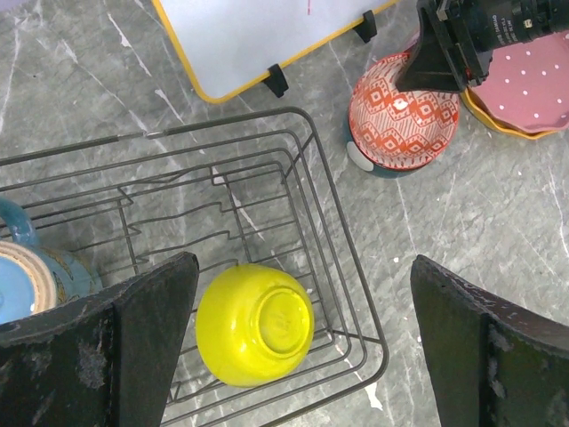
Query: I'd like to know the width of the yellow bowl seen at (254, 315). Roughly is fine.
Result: 10 centimetres
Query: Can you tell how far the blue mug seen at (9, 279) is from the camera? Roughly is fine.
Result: 25 centimetres
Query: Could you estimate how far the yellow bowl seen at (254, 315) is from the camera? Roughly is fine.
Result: 31 centimetres
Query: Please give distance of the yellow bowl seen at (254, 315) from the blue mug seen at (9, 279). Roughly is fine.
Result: 17 centimetres
